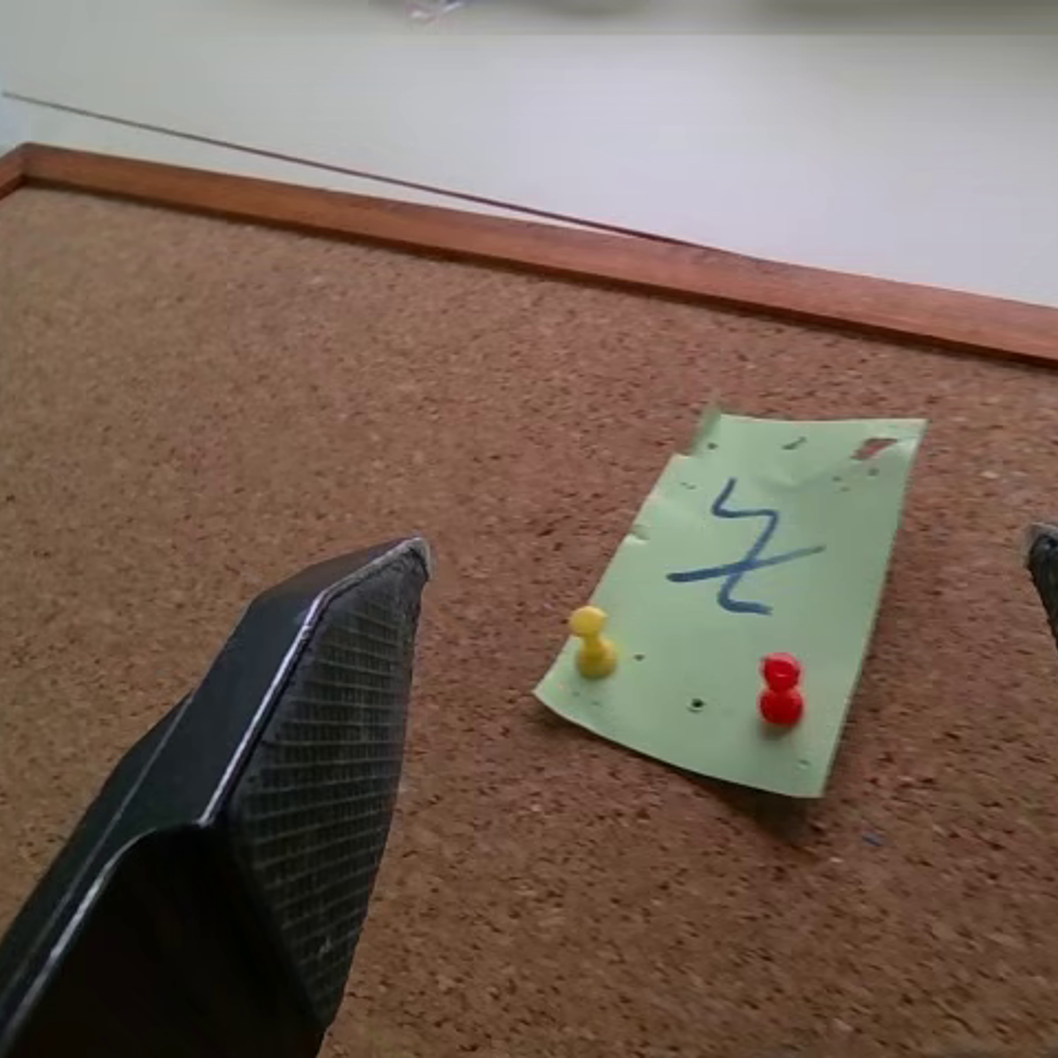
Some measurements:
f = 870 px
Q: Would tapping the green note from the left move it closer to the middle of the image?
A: no
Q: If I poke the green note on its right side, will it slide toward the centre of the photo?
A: yes
